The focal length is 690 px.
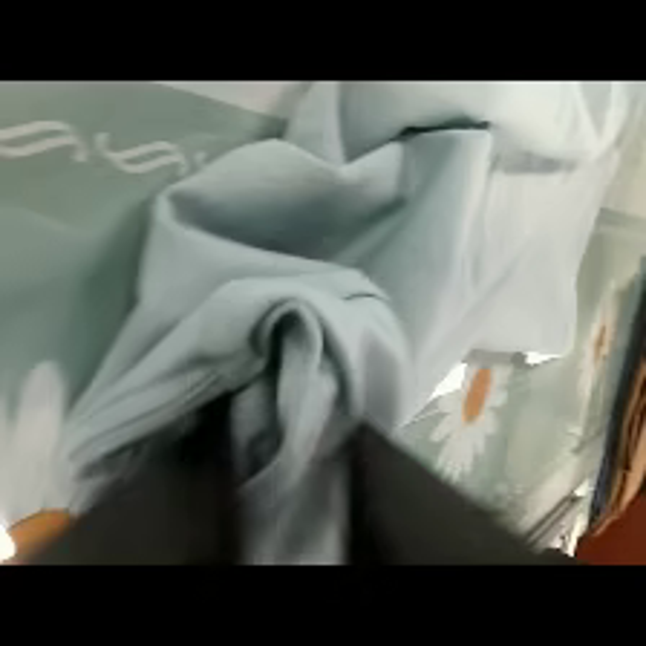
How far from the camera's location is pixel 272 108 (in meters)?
0.23

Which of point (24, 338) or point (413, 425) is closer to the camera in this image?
point (24, 338)

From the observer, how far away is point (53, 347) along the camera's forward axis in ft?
0.60

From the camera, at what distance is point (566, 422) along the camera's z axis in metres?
0.67

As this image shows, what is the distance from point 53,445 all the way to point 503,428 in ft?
1.28

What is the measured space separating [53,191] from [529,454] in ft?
1.66

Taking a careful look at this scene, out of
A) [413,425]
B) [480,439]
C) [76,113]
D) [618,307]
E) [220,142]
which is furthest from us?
[618,307]

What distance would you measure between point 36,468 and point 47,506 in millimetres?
13

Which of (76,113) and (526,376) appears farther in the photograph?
(526,376)

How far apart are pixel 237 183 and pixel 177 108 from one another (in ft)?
0.09

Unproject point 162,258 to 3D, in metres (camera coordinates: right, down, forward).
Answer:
(-0.039, -0.021, 0.196)

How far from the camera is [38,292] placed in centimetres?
17.6

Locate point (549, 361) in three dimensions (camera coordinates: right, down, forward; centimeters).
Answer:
(20.3, 2.3, 56.6)

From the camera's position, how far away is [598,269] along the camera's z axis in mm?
615

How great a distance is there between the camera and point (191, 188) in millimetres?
204

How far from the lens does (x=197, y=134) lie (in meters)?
0.21

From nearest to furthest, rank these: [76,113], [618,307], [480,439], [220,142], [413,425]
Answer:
[76,113] → [220,142] → [413,425] → [480,439] → [618,307]

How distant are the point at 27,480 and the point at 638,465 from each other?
91.6cm

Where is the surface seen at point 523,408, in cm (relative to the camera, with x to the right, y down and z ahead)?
(17.4, 5.8, 54.3)

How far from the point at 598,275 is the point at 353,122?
0.45m

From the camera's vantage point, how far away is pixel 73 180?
0.18 metres

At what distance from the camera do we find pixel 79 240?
0.18m

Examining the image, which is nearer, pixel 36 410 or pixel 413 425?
pixel 36 410
